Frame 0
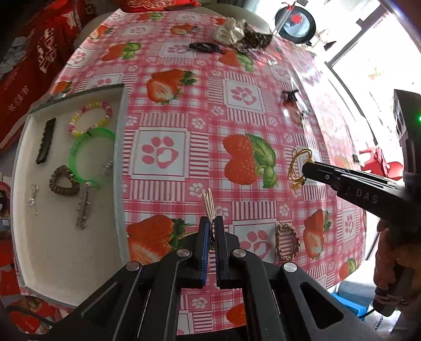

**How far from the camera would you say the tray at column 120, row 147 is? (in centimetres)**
16.6 centimetres

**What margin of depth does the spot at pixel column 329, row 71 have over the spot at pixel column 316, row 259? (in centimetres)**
123.3 centimetres

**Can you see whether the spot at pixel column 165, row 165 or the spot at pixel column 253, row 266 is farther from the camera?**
the spot at pixel column 165, row 165

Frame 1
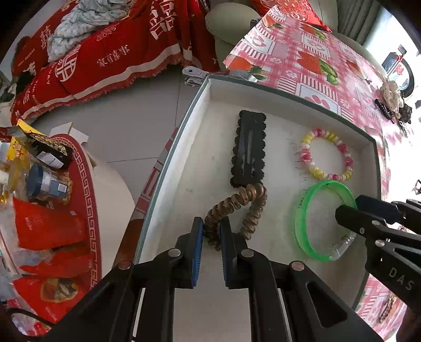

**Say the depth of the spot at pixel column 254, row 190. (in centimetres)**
11.3 centimetres

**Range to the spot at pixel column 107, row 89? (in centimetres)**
77.5 centimetres

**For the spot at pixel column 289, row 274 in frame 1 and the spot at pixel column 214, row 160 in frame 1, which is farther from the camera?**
the spot at pixel column 214, row 160 in frame 1

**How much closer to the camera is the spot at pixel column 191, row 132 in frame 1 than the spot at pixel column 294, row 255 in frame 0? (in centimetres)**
6.0 centimetres

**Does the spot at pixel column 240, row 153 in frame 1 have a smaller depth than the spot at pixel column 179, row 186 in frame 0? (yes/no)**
yes

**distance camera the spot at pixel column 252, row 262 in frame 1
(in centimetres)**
7.1 centimetres

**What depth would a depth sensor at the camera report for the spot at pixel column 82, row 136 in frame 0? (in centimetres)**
16.7 centimetres

